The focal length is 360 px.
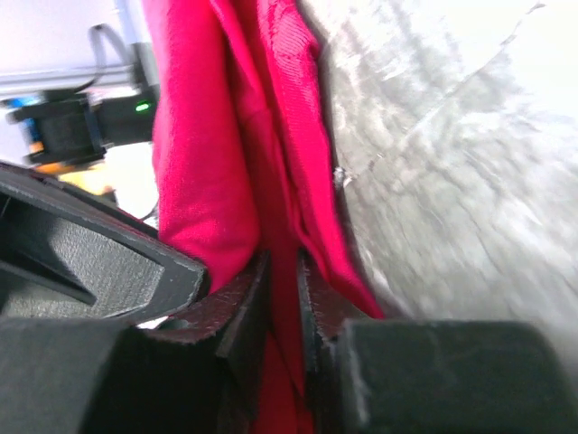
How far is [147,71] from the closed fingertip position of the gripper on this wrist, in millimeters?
421

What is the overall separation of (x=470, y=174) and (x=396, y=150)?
0.021 metres

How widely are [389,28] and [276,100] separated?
50 millimetres

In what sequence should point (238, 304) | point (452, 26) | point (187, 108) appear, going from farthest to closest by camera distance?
point (187, 108), point (238, 304), point (452, 26)

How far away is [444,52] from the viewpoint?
2.66 inches

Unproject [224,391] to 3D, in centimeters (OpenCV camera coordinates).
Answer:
(-1.3, 3.2, 6.3)

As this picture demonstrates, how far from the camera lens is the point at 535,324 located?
6.5 centimetres

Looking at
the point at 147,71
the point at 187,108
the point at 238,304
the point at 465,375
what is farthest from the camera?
the point at 147,71

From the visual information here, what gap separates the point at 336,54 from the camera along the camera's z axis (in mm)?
98

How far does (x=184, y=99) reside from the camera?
11.1 centimetres

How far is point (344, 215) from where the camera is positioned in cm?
11.6

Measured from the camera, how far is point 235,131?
12.0cm

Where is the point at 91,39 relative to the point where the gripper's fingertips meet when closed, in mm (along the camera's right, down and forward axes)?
(-387, -355, 523)

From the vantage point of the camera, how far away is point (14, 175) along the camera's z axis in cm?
11.3

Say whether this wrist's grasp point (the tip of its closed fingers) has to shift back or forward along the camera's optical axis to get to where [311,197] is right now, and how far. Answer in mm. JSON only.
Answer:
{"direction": "back", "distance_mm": 31}

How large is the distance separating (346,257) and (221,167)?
50 millimetres

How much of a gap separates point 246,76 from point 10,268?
95 mm

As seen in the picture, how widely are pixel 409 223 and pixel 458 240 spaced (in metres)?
0.015

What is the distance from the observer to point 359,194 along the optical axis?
0.105 m

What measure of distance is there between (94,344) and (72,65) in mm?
857

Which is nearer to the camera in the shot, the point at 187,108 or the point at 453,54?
the point at 453,54

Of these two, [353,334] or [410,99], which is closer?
[353,334]

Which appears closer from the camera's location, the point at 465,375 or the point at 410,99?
the point at 465,375

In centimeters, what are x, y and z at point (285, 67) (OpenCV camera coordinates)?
(-0.3, -4.6, 11.0)

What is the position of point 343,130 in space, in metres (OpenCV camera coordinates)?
(0.014, -0.025, 0.104)

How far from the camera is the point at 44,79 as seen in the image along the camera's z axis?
699mm

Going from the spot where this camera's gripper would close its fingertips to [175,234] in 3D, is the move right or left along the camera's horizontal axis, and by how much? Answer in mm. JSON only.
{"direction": "left", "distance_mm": 33}
